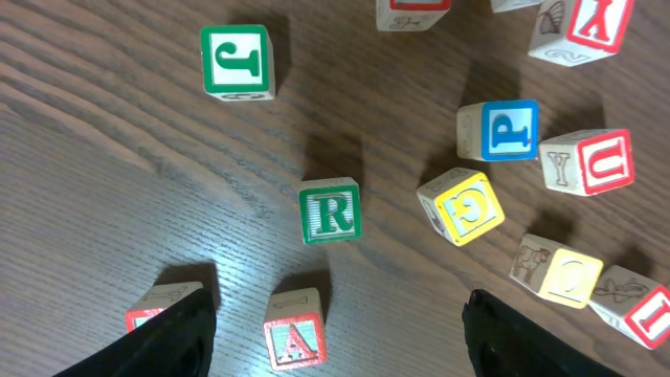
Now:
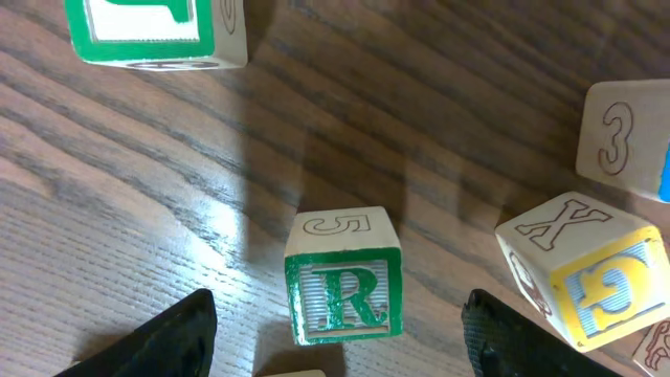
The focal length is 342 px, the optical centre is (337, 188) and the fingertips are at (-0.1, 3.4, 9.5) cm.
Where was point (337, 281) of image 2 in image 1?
[326, 204]
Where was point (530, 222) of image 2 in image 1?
[433, 183]
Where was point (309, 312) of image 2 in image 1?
[311, 224]
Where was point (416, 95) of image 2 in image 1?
[366, 114]
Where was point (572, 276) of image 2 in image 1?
[447, 201]
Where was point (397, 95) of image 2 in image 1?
[355, 114]
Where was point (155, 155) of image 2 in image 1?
[220, 148]
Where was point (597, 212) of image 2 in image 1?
[462, 172]
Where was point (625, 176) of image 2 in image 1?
[471, 151]
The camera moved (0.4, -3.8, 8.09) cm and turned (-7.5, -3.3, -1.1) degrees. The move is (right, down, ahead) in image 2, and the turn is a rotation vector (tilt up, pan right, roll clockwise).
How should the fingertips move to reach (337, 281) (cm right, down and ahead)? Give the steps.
Match in image 1: (326, 204)
Lens distortion: small
With the camera's turn undone = (326, 204) rotated by (7.5, 3.3, 1.1) degrees = (346, 159)
Shift in y = 159 - 281 = -122 px
Pixels from centre = 159 - 188 = -29 px
Depth = (focal length · move down - pixels from centre · move ahead) / shift = (342 · (-3.8) - (-29) · 8.09) / (-122) = (-1299.6 - (-234.61)) / (-122) = -1064.99 / (-122) = 8.7 cm
Right of the camera = (x - centre x) · depth / focal length = (337 - 337) · 8.7 / 342 = 0.0 cm
Down from the camera = (y - centre y) · depth / focal length = (281 - 188) · 8.7 / 342 = 2.4 cm
From the fingertips = (right, down, depth) - fingertips = (0.0, 2.4, 8.7) - (-0.1, 3.4, 9.5) = (0.1, -1.0, -0.8) cm
Between the fingers? maybe
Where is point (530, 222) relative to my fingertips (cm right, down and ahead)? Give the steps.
Match in image 1: (433, 183)
Lens distortion: small
With the camera's turn undone = (433, 183) rotated by (7.5, 3.3, 1.1) degrees = (456, 139)
Shift in y = 139 - 222 = -83 px
Pixels from centre = 139 - 188 = -49 px
Depth = (focal length · move down - pixels from centre · move ahead) / shift = (342 · (-3.8) - (-49) · 8.09) / (-83) = (-1299.6 - (-396.41)) / (-83) = -903.19 / (-83) = 10.9 cm
Right of the camera = (x - centre x) · depth / focal length = (530 - 337) · 10.9 / 342 = 6.2 cm
Down from the camera = (y - centre y) · depth / focal length = (222 - 188) · 10.9 / 342 = 1.1 cm
From the fingertips = (right, down, depth) - fingertips = (6.2, 1.1, 10.9) - (-0.1, 3.4, 9.5) = (6.3, -2.3, 1.4) cm
Between the fingers? no
